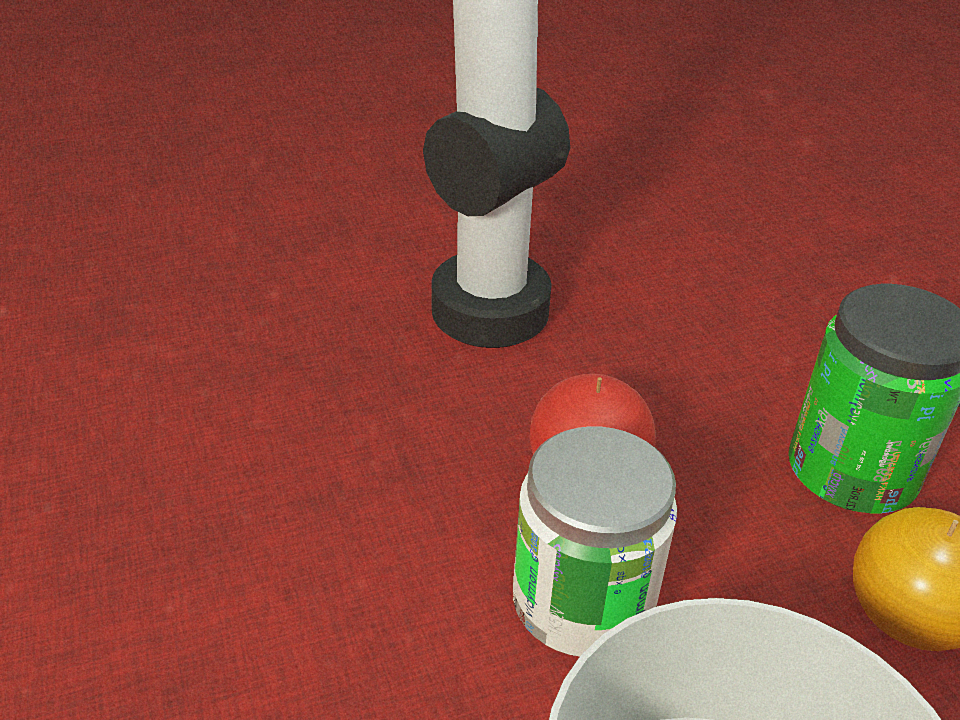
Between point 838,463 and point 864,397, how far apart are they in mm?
54

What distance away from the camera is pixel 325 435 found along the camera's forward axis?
665 millimetres

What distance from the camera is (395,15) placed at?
127.9cm

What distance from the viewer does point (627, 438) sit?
519mm

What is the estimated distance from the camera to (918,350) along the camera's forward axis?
0.551m

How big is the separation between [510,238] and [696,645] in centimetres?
33.4

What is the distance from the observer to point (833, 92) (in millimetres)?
1127

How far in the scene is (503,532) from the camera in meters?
0.603

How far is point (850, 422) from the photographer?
0.583m

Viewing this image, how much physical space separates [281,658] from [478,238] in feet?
1.051

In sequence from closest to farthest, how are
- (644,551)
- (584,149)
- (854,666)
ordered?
1. (854,666)
2. (644,551)
3. (584,149)

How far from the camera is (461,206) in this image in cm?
68.1

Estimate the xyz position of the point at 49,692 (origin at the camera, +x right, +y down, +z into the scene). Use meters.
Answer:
(-0.223, 0.173, 0.511)

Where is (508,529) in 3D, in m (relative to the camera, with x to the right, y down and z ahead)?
(0.018, 0.104, 0.605)

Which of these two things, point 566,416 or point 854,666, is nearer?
point 854,666

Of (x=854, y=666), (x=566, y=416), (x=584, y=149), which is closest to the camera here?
(x=854, y=666)

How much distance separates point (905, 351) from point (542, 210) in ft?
1.375

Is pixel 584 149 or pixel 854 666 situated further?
pixel 584 149

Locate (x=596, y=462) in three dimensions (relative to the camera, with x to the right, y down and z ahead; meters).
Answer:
(0.060, 0.053, 0.505)

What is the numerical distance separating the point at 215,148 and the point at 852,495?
0.685m

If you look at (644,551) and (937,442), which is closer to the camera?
(644,551)

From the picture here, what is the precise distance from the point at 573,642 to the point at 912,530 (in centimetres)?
19.0

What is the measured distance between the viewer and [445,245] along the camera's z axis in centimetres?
85.3
